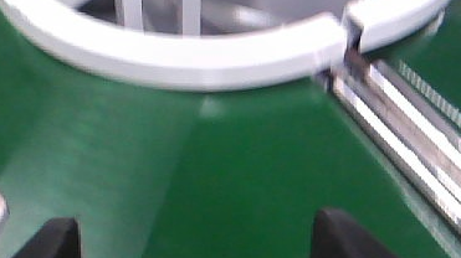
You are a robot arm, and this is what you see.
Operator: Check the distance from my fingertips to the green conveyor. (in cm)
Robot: 43.9
